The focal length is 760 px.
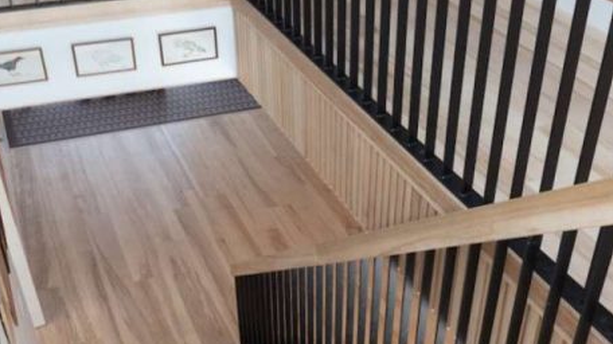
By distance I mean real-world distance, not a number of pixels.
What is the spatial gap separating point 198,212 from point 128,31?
2807 millimetres

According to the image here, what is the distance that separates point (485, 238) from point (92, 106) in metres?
7.54

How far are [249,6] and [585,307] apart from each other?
2759 millimetres

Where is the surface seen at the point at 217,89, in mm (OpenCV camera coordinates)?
(-1012, -941, 8664)

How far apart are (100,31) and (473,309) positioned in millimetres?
2578

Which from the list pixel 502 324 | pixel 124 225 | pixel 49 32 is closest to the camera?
pixel 502 324

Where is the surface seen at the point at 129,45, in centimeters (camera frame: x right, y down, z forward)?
(-94, -68, 407)

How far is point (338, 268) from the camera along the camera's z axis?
8.96ft

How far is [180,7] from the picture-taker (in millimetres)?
4103

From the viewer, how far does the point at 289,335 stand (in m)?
3.68

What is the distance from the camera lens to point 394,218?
2.83m

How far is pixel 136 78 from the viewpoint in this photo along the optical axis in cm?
414

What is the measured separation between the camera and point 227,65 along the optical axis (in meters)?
4.35

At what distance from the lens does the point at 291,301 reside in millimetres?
3479

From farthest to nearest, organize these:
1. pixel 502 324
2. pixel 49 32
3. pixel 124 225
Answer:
1. pixel 124 225
2. pixel 49 32
3. pixel 502 324

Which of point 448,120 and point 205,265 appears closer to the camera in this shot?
point 448,120

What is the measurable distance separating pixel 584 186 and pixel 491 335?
1.01 m

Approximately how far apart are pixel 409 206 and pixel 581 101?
787 mm

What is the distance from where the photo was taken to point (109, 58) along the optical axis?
13.3 ft

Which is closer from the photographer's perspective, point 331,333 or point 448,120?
point 448,120

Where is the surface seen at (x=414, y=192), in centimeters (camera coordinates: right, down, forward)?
(38, 7, 261)

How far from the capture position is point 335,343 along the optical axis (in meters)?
3.04

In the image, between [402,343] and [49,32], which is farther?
[49,32]
